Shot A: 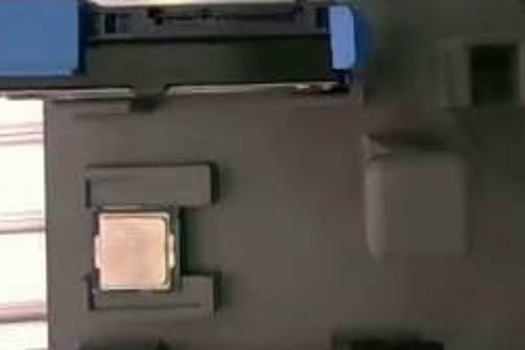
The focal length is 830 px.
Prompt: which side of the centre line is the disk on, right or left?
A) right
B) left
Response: B

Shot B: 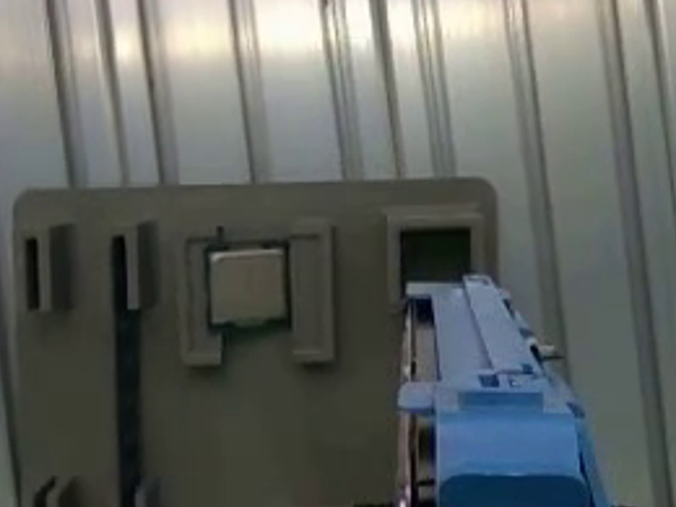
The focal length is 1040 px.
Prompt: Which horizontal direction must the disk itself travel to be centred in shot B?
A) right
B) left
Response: B

